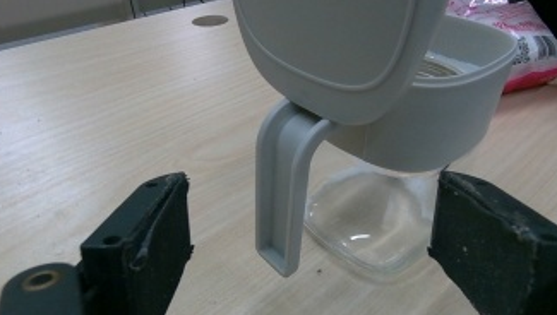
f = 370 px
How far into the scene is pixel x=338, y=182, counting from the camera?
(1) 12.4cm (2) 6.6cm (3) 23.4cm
(3) 23.4cm
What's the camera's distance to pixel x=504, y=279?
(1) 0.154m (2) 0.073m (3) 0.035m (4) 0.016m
(2) 0.073m
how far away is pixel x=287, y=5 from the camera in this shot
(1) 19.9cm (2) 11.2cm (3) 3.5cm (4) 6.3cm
(2) 11.2cm
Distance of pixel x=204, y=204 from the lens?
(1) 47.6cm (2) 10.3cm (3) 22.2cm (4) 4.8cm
(3) 22.2cm
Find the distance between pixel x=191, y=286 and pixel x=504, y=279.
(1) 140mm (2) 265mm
(1) 140mm
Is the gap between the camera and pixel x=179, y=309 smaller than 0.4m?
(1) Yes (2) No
(1) Yes
